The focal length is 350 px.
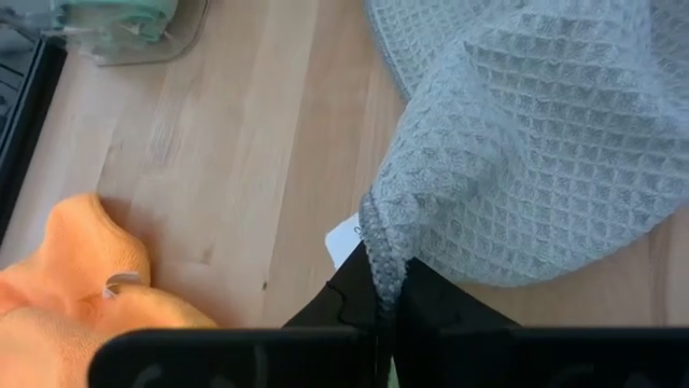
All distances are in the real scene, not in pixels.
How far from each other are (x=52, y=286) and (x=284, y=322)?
0.188 meters

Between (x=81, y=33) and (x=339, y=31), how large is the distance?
23.0cm

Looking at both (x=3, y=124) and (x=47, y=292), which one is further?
(x=3, y=124)

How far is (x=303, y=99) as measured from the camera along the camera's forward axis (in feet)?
0.773

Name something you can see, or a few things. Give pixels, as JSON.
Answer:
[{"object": "small white tag", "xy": [345, 239]}]

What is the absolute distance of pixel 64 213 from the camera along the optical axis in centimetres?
26.6

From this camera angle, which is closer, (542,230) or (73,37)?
(542,230)

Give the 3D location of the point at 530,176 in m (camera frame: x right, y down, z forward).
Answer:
(0.074, -0.008, 0.140)

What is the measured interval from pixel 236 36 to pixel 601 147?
0.258 metres

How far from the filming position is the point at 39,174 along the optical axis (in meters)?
0.330

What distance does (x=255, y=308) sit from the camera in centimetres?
21.1

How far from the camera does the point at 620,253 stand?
0.149 meters

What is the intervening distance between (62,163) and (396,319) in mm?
370

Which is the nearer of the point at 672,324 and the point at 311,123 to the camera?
the point at 672,324

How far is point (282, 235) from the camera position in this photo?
0.216 meters

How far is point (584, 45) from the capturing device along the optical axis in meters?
0.127

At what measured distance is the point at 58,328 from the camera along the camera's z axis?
195 mm

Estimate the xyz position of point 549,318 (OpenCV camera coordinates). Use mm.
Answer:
(91, 55, 155)
